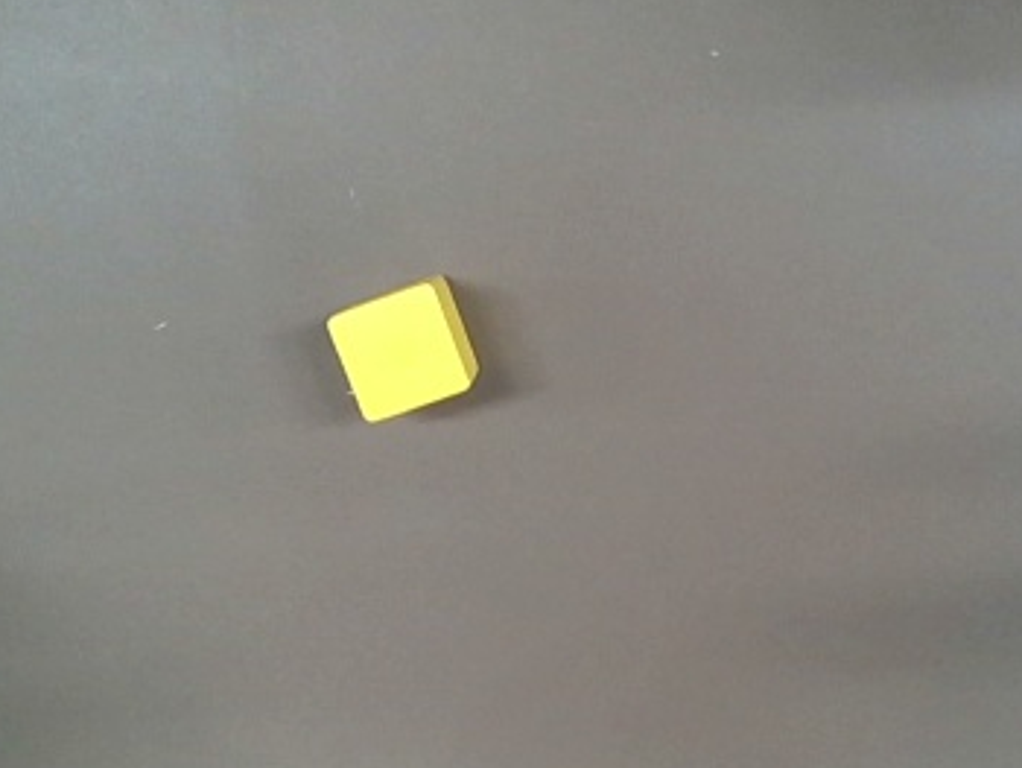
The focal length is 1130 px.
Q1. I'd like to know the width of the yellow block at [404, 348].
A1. About 0.057 metres.

